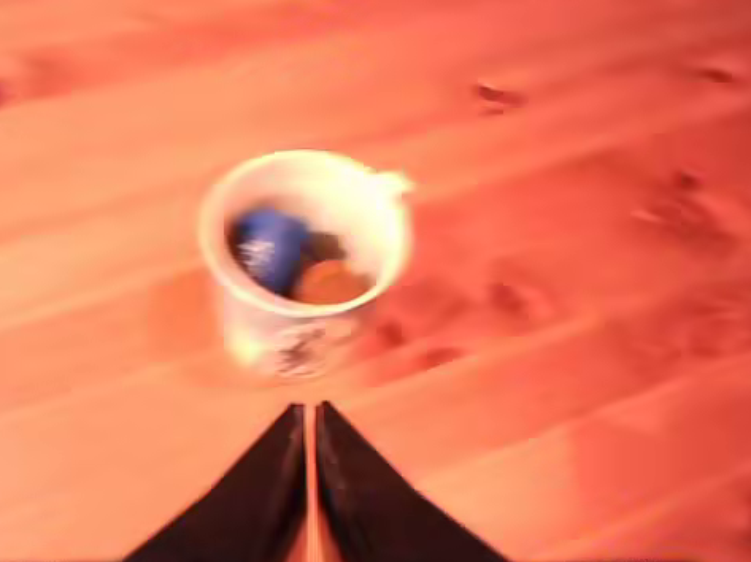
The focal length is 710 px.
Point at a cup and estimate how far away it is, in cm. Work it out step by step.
Position in the image: (277, 335)
Edges: (304, 151), (304, 377)
Apparent size = 377 - 151 = 226 px
Physical size: about 10.4 cm
Distance from the camera = focal length * physical size / apparent size = 710 * 10.4 / 226 = 32.7 cm
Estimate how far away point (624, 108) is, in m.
0.461
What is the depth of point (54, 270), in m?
0.368
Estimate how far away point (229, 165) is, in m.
0.413
